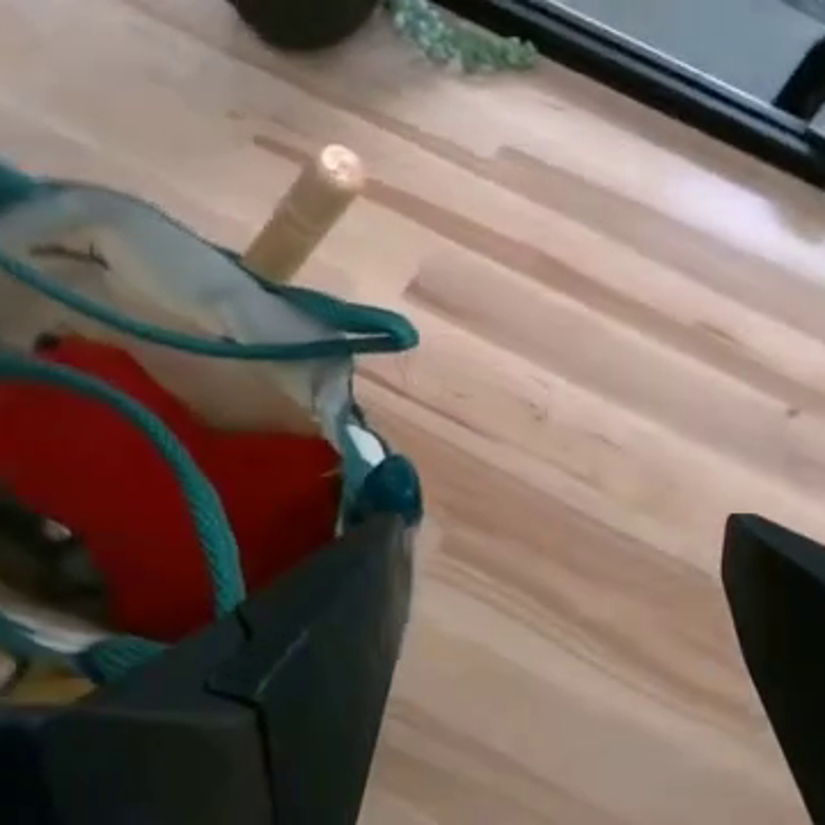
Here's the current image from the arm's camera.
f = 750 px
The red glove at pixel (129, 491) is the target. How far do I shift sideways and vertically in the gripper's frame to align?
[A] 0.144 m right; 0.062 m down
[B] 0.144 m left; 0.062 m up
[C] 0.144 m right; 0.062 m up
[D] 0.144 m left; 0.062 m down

[D]

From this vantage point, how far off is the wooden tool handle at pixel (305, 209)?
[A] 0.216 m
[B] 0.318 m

[A]

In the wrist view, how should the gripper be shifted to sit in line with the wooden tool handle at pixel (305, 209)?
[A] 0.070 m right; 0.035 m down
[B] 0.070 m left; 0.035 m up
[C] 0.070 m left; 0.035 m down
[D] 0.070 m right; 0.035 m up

[B]

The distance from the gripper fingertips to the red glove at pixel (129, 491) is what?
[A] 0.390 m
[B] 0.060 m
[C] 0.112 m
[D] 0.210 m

[D]

